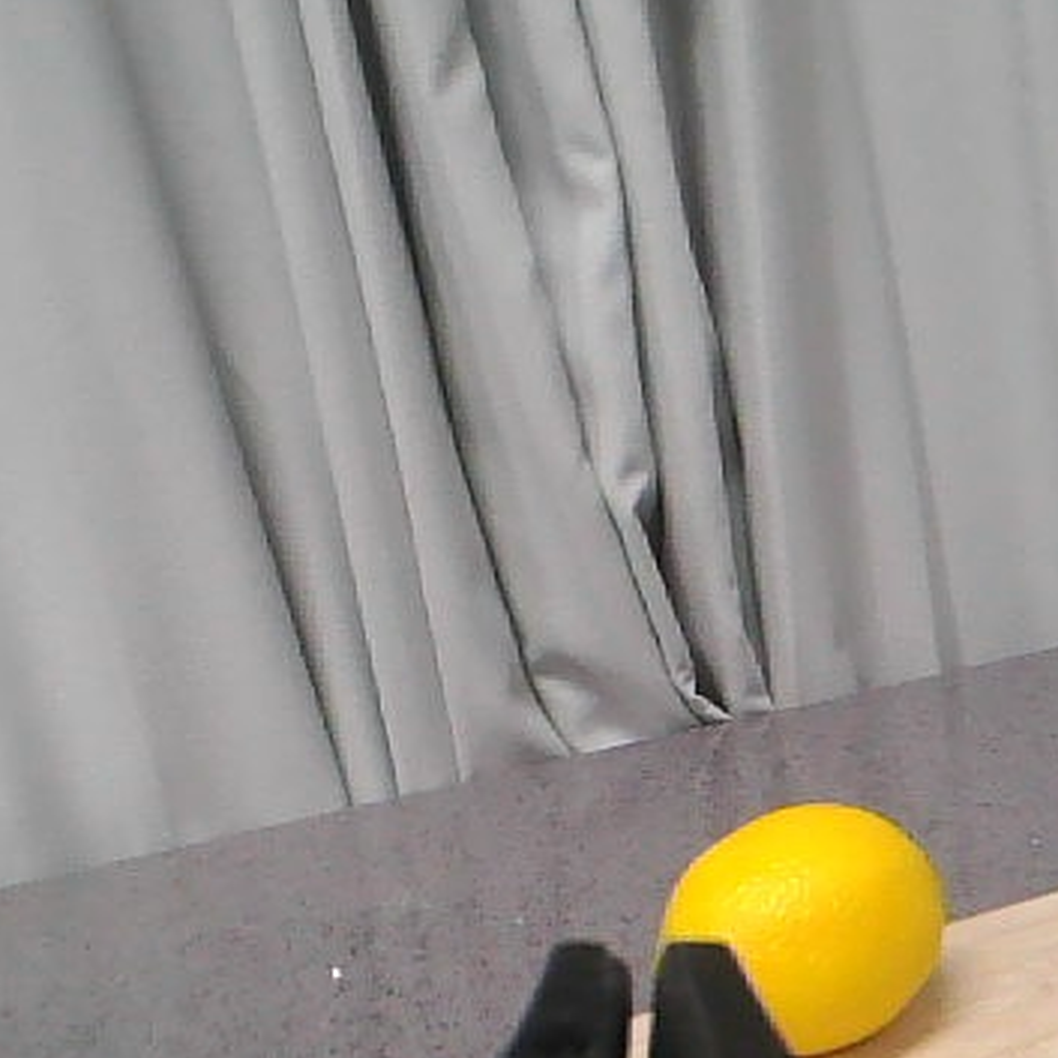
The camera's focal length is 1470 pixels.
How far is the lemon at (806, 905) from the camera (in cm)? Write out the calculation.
True size ≈ 6.6 cm
Endpoints: (725, 837), (913, 995)
Size in the image = √((913 - 725)² + (995 - 837)²) = 246 px
Depth = focal length · true size / size in the image = 1470 · 6.6 / 246 = 39.4 cm
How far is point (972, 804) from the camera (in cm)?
63.2
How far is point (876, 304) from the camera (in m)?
0.82
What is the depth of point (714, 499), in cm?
76.6
